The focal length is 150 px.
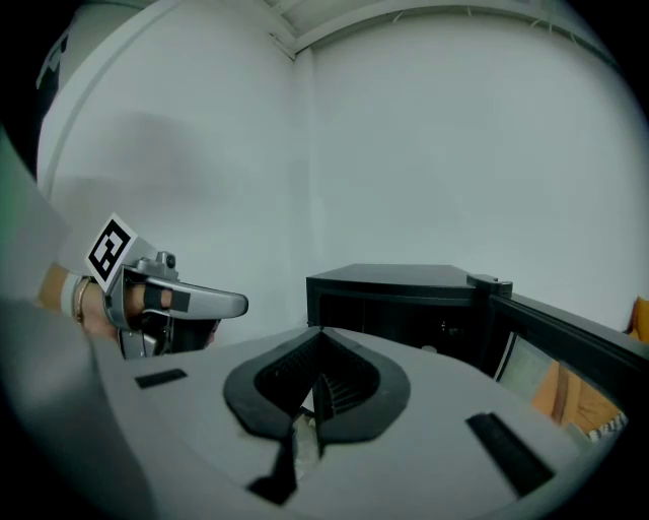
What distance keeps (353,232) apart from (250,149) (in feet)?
1.899

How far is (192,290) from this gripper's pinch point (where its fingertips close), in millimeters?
118

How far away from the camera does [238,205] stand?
53.6 cm

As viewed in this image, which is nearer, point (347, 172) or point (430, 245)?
point (430, 245)

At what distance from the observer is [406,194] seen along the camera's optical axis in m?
0.522

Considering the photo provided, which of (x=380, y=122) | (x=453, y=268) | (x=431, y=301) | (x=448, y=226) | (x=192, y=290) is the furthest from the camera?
(x=380, y=122)

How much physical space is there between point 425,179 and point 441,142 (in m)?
0.175

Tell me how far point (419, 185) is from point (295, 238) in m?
0.584

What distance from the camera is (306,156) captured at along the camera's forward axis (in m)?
0.701

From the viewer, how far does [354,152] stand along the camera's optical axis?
0.609 m

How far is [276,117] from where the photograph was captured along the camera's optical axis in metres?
0.652

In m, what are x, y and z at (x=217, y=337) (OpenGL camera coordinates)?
(-0.387, -0.300, -0.451)

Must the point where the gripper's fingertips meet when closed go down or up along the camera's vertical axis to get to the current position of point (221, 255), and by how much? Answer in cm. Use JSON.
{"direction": "up", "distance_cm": 5.1}

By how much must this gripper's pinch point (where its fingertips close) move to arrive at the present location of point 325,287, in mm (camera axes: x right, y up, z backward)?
(9, -19, -222)

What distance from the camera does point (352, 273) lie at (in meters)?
0.393

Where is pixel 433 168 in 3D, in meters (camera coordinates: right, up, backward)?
(0.409, 0.325, -0.457)

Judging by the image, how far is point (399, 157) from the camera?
1.702 feet

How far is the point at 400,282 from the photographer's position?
0.877 ft

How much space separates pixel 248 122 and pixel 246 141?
0.110m

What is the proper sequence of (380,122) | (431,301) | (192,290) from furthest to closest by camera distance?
(380,122) > (431,301) > (192,290)

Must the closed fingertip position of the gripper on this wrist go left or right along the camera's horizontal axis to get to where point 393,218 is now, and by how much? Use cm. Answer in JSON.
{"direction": "right", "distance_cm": 27.6}

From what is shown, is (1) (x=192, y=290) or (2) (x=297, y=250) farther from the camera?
(2) (x=297, y=250)

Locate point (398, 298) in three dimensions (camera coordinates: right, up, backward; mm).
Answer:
(132, -77, -253)

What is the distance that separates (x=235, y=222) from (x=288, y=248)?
0.294 meters

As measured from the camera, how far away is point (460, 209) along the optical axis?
0.424 meters

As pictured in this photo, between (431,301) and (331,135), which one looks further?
(331,135)

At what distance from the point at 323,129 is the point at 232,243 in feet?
2.362
